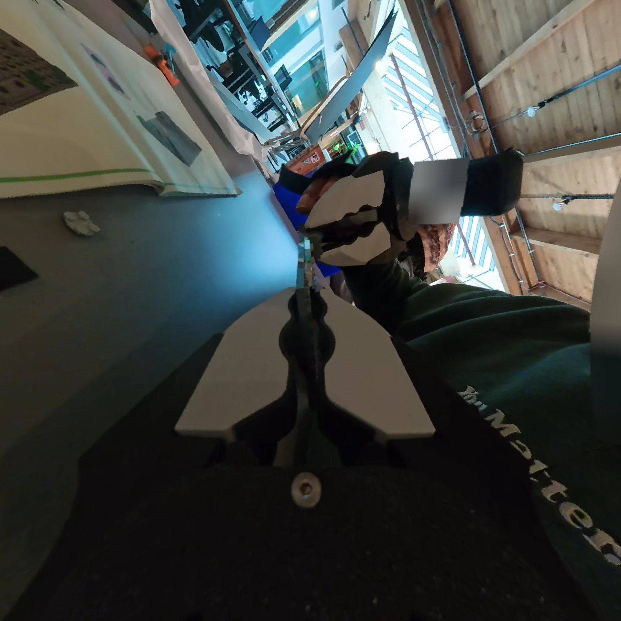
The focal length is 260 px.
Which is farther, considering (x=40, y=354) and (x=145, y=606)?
(x=40, y=354)

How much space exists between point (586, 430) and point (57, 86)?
387 millimetres

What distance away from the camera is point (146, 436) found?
0.061m

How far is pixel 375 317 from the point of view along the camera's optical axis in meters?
0.434

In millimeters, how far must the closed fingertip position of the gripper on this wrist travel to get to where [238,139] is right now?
430

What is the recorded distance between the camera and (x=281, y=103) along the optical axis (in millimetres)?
3793

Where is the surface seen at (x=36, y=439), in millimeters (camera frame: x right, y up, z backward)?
(-99, -47, -94)

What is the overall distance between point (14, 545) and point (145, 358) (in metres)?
0.079

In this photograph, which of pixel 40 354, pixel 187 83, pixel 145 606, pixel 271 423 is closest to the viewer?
pixel 145 606

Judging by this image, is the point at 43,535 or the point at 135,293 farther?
the point at 135,293

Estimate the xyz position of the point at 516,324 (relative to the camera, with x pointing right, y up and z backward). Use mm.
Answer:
(217, -15, -274)

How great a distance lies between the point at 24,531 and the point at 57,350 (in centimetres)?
6.3

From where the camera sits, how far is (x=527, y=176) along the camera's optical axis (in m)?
3.895

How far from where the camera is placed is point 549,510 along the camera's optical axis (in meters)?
0.144

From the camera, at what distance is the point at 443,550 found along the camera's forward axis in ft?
0.139

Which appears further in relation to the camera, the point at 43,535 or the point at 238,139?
the point at 238,139

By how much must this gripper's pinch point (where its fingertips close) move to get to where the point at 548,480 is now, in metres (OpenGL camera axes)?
(0.141, -0.109, -0.009)

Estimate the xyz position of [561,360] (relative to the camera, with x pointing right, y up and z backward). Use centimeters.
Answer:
(21.1, -4.2, -21.9)

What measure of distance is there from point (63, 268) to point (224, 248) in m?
0.163

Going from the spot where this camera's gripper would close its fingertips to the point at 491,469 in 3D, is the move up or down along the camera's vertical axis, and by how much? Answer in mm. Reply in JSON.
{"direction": "down", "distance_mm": 44}

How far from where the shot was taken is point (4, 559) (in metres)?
0.077

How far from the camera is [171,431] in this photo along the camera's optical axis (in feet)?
0.205

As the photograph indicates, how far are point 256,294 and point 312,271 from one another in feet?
0.575

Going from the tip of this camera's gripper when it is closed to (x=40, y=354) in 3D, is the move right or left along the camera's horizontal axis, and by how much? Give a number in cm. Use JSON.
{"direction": "left", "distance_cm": 10.9}

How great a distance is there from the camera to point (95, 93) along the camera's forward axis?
186mm

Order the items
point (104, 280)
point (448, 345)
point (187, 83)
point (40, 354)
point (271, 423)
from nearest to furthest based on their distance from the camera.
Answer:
1. point (271, 423)
2. point (40, 354)
3. point (104, 280)
4. point (448, 345)
5. point (187, 83)

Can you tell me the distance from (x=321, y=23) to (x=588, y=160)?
5.212 metres
